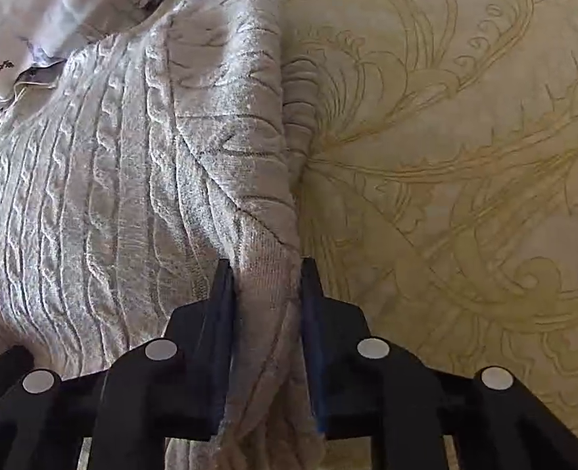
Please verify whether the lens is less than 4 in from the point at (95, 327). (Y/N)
N
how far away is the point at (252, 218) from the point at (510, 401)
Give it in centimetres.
The point at (510, 401) and the point at (252, 218) are 8.1 cm apart.
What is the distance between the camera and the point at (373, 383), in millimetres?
Measured from the camera, the point at (373, 383) is 78 mm away.
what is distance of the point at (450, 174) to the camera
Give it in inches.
From the viewpoint of this photo, the point at (450, 174) is 5.5 in away.
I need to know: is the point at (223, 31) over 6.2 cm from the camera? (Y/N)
Y
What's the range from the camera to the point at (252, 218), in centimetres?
The distance between the lens and the point at (252, 218) is 11.4 cm.
